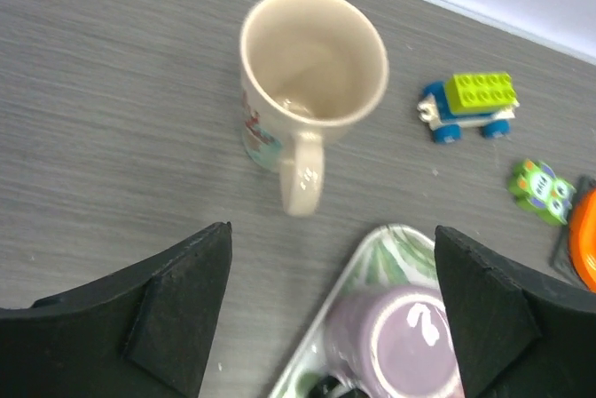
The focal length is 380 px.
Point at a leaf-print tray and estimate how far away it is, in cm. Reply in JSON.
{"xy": [392, 260], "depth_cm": 35.6}
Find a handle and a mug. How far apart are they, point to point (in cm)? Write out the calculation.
Handle: pixel (301, 173), depth: about 22.5 cm
Mug: pixel (314, 59), depth: about 28.6 cm
Offset across the image: about 8.7 cm
Depth offset = 28.6 - 22.5 = 6.1 cm
Distance = sqrt(offset across the image^2 + depth offset^2) = sqrt(8.7^2 + 6.1^2) = 10.6 cm
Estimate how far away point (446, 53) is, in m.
0.442
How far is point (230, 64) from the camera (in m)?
0.361
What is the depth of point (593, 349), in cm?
5.7
